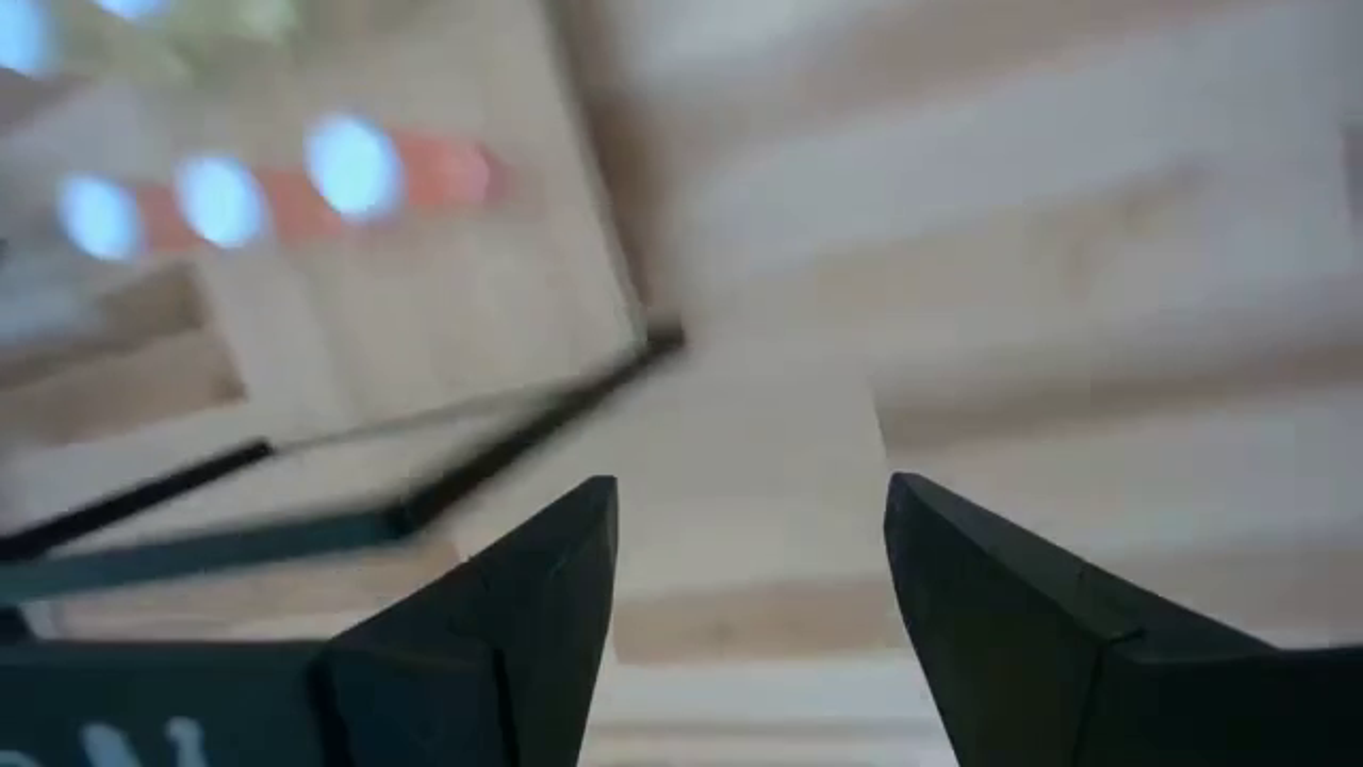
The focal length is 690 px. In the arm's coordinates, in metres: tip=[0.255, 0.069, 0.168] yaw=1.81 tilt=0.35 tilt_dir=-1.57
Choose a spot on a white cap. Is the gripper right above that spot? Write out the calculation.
White cap: at (352, 152)
Going straight down, the gripper lands at: (869, 317)
Error right in the image ≈ -0.139 m
Error up in the image ≈ 0.059 m
Image right, in the arm's axes = (cos(yaw), sin(yaw)) = (cos(1.81), sin(1.81)) = (-0.237, 0.972)
Image up, in the arm's axes = (-sin(yaw), cos(yaw)) = (-0.972, -0.237)
Move = error right × image right + error up × image up = -0.139 × (-0.237, 0.972) + 0.059 × (-0.972, -0.237) = (-0.024, -0.149) m
Target = tip + move = (0.255, 0.069) + (-0.024, -0.149) = (0.231, -0.080) m
Length of the move = √((-0.024)² + (-0.149)²) = 0.151 m
Lined up (within 0.02 m)? 0.151 ≥ 0.02, so no
